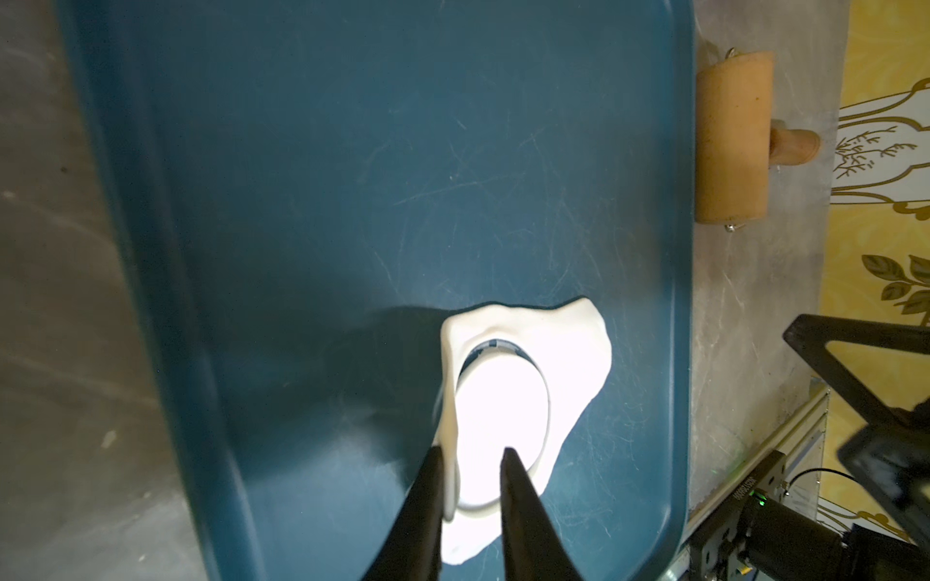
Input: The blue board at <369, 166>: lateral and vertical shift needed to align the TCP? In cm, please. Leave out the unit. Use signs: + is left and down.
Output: 3.5, -7.0
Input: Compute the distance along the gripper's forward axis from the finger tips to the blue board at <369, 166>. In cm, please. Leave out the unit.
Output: 5.7
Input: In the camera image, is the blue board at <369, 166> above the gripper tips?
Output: yes
